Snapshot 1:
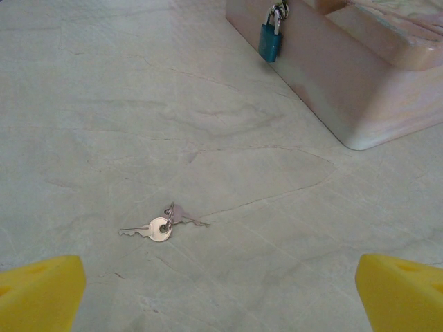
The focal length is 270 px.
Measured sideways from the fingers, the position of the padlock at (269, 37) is 2 in right.
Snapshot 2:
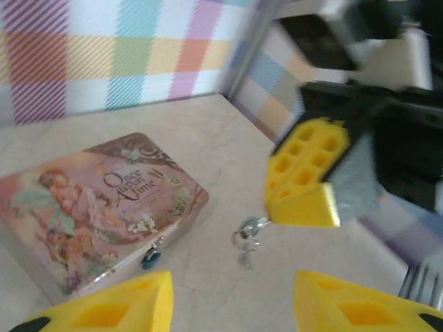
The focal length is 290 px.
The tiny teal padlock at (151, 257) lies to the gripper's left.
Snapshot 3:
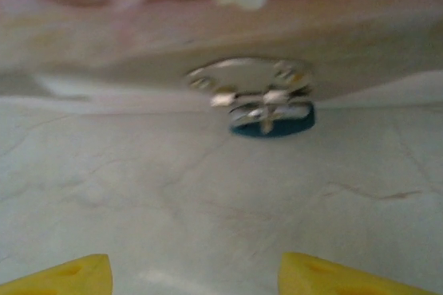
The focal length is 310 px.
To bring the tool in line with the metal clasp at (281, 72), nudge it right.
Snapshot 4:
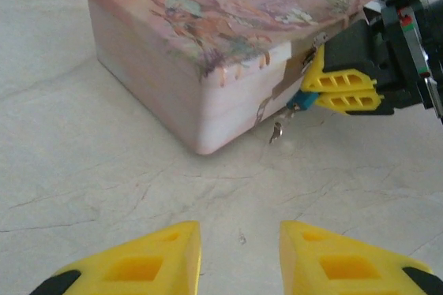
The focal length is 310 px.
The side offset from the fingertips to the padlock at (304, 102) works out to 2 in right.
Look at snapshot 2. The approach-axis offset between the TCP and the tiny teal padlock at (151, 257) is 10 in.
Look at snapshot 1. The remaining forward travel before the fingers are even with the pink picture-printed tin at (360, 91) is 4 in.
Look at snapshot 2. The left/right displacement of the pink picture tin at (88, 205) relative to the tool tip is 7 in left.
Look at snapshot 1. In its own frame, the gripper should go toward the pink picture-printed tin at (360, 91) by 4 in right and 2 in up.
